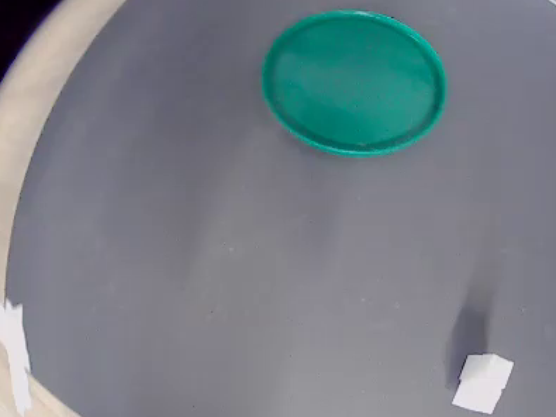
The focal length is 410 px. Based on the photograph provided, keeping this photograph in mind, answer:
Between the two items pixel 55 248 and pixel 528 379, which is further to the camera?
pixel 55 248

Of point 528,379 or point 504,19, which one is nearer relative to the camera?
point 528,379

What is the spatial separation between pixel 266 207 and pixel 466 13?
17.0cm

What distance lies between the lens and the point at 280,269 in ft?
0.534

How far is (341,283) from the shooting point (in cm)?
16.0

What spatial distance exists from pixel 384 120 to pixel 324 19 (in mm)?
68

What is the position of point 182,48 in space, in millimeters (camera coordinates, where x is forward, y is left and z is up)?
(186, 59, 93)

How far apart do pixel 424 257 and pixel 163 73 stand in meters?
0.161

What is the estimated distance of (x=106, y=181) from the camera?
0.176 metres

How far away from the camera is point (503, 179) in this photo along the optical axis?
6.42 inches

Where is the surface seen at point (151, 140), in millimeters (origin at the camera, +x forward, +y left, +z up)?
(177, 64, 36)

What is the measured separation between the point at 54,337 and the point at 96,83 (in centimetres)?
15.0

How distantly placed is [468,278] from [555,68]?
0.158m

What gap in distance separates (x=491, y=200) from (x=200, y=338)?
0.144 metres

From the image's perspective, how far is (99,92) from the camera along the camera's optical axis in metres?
0.187

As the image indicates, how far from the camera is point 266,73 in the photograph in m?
0.171

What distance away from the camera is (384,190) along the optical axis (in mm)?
165

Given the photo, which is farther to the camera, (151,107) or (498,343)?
(151,107)

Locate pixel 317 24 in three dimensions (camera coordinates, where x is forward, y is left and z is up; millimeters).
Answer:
(177, -14, 98)

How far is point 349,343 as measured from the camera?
0.156 meters

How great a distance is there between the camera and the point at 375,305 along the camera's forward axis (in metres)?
0.158
